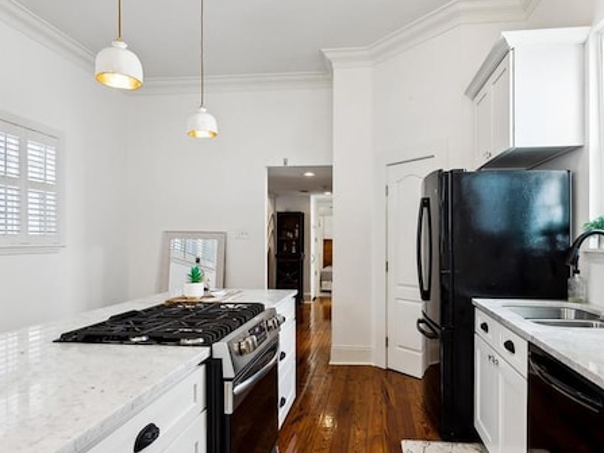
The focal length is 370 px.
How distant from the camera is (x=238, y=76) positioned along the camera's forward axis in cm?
461

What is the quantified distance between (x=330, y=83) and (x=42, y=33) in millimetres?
2825

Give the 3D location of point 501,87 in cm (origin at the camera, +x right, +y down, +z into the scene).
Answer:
(128, -88, 231)

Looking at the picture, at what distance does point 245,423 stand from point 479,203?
1.73 m

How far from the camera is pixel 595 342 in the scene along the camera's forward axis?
4.04ft

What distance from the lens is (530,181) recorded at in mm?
2136

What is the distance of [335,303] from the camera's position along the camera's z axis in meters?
3.89

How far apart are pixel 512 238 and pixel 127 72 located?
226cm

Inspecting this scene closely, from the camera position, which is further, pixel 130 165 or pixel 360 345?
pixel 130 165

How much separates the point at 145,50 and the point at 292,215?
4779 mm

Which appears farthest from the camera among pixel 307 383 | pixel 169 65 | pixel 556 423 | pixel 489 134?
pixel 169 65

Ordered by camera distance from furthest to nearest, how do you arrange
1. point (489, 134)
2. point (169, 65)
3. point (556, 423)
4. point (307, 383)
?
point (169, 65) > point (307, 383) > point (489, 134) > point (556, 423)

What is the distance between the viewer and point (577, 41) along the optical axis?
2.08 meters

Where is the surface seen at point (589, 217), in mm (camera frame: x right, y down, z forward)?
(1612, -52, 1972)

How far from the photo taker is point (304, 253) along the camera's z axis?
27.4 feet

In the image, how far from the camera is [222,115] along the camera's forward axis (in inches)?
187

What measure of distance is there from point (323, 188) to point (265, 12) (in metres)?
4.43

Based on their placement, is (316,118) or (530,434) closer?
(530,434)

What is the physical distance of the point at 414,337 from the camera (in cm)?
341

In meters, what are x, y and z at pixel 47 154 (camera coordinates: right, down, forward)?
(-2.39, -0.67, 3.77)

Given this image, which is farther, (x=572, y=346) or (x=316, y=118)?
(x=316, y=118)

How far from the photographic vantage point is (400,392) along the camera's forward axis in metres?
3.08

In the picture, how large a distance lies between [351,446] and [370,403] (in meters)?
0.66
